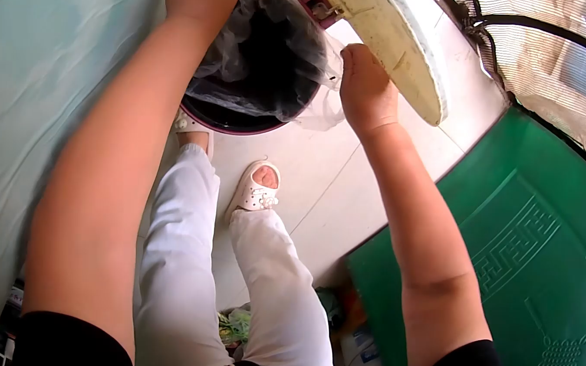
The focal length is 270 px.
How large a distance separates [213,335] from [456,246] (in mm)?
345

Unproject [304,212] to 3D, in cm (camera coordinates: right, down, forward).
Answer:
(3.5, 9.1, 83.1)

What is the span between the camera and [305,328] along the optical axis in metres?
0.385

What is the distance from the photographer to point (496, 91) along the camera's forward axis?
2.364 ft

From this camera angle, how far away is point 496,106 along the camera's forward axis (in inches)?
29.75

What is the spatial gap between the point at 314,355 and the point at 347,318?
2.619ft

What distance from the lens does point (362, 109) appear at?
0.287 m

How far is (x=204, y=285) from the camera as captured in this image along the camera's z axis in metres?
0.355

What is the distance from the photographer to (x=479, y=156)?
796mm

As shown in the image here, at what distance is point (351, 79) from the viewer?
29.2 cm

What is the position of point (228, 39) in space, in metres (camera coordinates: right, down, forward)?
(-0.065, -0.152, 0.248)

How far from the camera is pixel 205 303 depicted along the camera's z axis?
34.0 centimetres

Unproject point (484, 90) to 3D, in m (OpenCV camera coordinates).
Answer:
(0.680, -0.304, 0.710)

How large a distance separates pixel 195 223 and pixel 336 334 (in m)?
1.057

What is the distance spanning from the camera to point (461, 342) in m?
0.170
